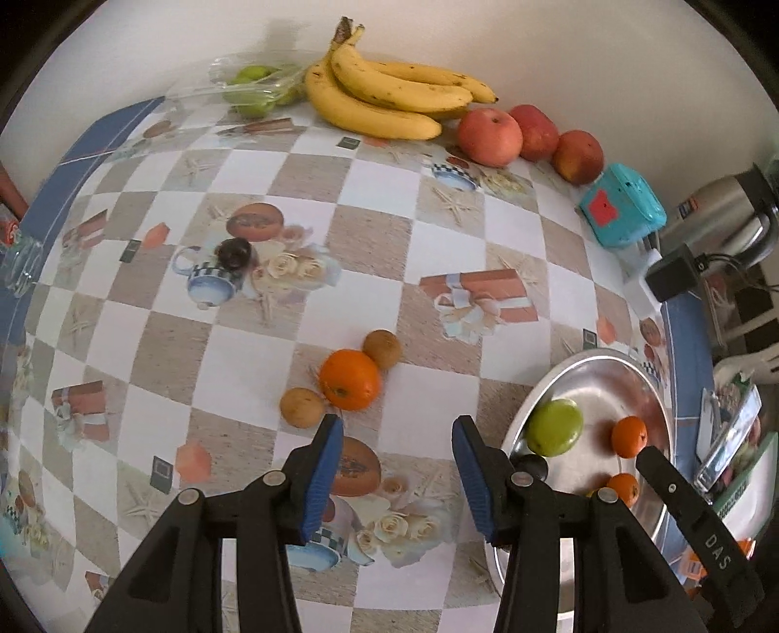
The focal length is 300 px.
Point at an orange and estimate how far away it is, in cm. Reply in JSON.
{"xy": [350, 379], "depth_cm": 16.7}
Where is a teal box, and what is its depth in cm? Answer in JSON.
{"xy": [621, 207], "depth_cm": 23.7}
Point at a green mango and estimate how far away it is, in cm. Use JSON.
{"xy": [555, 422], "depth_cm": 18.1}
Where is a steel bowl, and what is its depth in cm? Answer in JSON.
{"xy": [607, 383], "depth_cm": 22.3}
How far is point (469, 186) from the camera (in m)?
0.266
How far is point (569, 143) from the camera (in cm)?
27.5
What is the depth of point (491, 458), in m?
0.086
